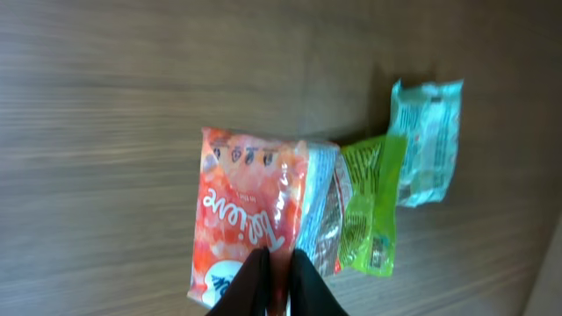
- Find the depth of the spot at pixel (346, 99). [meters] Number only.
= 0.257
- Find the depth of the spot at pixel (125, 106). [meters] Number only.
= 0.193
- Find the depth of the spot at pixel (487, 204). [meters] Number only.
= 0.388
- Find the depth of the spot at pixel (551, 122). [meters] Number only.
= 0.390
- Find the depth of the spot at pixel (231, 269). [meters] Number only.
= 0.099
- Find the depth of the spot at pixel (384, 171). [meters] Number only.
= 0.272
